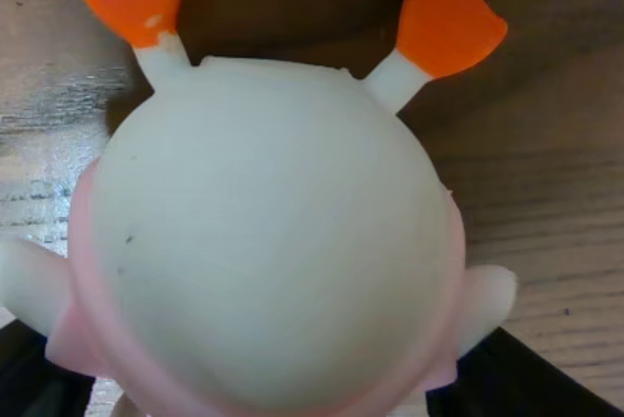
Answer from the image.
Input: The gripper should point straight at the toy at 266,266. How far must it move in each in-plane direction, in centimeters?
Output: 0.1 centimeters right; 3.6 centimeters up
